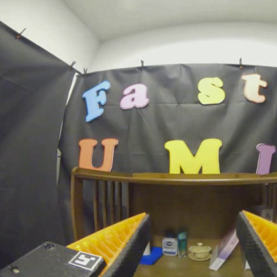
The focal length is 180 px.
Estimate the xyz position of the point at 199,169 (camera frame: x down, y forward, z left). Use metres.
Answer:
(0.214, 1.032, -0.357)

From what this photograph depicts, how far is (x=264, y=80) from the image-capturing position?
42.05 inches

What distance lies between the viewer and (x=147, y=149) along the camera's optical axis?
1182 millimetres

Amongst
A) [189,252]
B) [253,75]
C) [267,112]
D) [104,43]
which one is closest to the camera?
[189,252]

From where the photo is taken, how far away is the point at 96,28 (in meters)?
2.32

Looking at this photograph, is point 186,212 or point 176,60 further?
point 176,60

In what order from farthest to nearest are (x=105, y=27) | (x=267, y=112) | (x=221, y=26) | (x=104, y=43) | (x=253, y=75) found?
(x=104, y=43) → (x=105, y=27) → (x=221, y=26) → (x=253, y=75) → (x=267, y=112)

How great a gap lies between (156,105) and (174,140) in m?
0.33

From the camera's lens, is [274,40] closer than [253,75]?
No

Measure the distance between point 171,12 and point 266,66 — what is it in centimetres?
164.2

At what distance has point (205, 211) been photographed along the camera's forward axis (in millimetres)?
597

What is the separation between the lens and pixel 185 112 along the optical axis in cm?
119.2

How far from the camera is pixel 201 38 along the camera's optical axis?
5.786 feet

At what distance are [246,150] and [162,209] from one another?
0.68 meters

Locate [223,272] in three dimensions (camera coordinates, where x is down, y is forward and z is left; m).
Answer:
(0.519, 0.390, -0.227)

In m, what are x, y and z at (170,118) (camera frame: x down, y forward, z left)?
(-0.156, 1.213, -0.209)

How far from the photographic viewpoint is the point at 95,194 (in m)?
0.59

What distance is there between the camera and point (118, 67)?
163.9 centimetres

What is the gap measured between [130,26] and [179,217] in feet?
9.18

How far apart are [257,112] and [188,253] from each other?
1.06m

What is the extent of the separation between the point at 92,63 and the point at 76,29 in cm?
73.6

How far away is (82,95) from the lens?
5.036ft

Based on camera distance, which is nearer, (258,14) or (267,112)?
(267,112)
